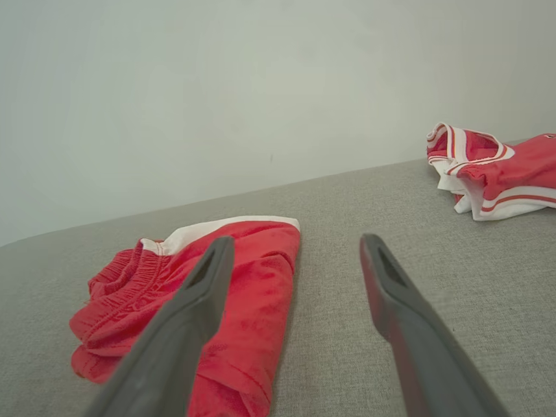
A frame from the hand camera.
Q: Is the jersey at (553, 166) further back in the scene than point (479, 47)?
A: no
